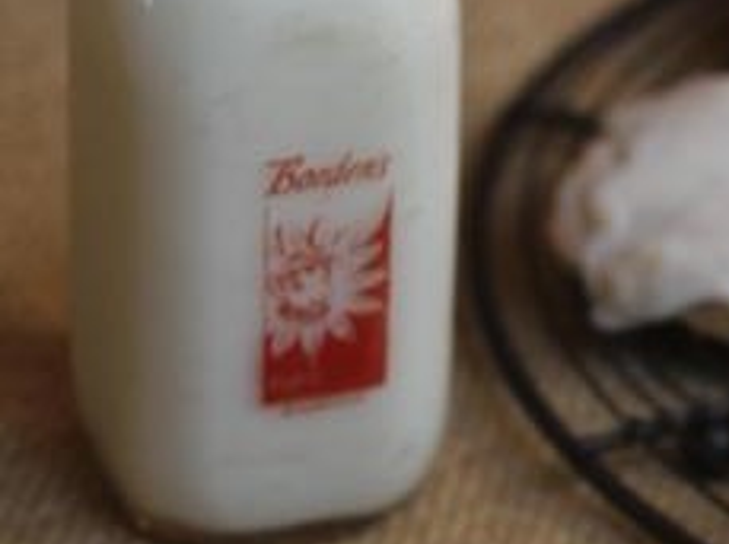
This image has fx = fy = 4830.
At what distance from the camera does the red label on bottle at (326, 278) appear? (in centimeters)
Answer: Around 75.2 centimeters.
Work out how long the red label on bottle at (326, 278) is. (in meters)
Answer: Around 0.038 meters.
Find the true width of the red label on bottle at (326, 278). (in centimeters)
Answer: Around 2.0 centimeters.
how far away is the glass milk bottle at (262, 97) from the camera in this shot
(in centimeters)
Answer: Around 73.0 centimeters.
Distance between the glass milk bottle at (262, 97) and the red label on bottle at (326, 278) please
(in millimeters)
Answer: Around 35 millimeters.
